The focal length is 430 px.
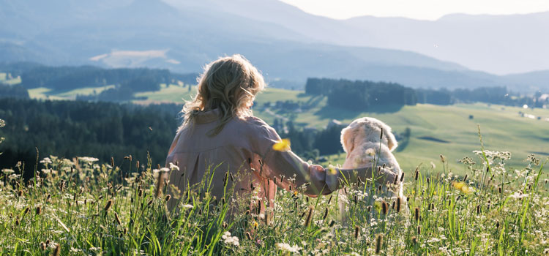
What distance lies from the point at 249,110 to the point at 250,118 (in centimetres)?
19

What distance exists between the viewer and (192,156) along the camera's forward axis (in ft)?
14.3

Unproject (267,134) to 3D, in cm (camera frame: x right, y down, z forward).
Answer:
(-7, 7, 431)

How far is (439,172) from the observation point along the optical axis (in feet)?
14.4

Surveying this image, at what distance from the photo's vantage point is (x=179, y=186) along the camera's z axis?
4109 millimetres

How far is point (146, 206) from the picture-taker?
2.53m

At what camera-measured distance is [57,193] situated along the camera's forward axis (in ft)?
14.5

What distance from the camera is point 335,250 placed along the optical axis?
2.79 meters

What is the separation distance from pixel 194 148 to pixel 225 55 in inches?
49.4

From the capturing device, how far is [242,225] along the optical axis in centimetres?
336

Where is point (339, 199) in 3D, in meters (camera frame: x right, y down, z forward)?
(0.66, 0.72, 4.34)

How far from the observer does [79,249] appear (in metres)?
2.65

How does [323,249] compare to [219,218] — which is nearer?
[323,249]

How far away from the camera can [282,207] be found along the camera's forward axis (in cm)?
310

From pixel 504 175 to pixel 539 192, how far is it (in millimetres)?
966

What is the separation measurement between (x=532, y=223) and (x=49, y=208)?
12.9ft

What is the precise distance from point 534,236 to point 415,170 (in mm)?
964

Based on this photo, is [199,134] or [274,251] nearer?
[274,251]

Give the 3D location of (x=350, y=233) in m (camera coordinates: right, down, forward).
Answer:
(0.51, 0.70, 2.83)

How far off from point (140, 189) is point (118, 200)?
4.39 ft

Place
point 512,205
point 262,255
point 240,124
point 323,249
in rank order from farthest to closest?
point 240,124 → point 512,205 → point 262,255 → point 323,249

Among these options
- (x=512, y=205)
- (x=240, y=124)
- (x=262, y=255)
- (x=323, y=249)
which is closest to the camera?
(x=323, y=249)
